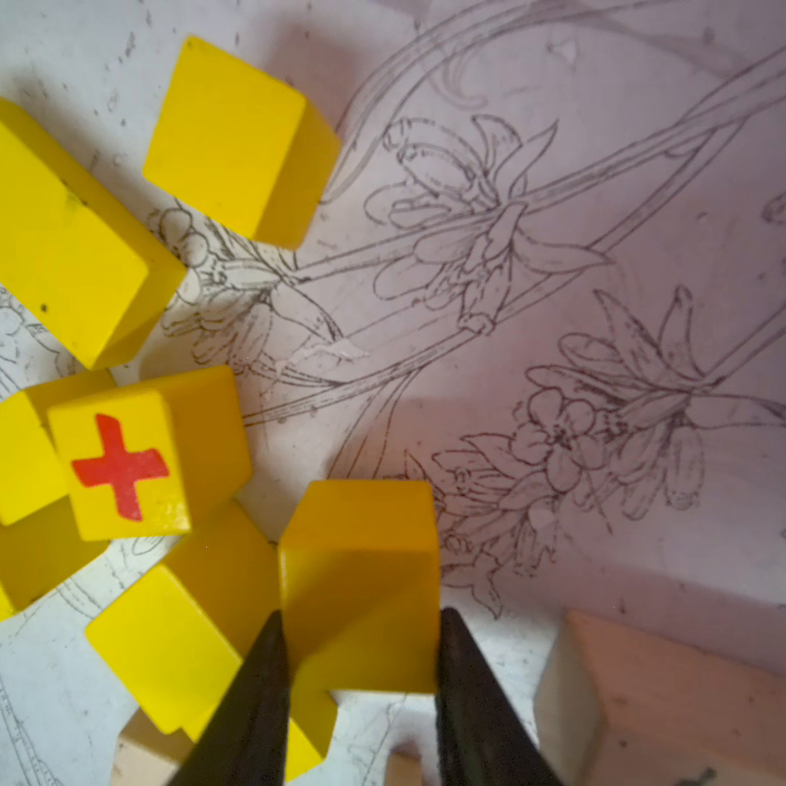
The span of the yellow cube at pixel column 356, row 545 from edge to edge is 3.0 cm.
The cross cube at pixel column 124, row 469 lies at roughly 9.0 cm from the camera.
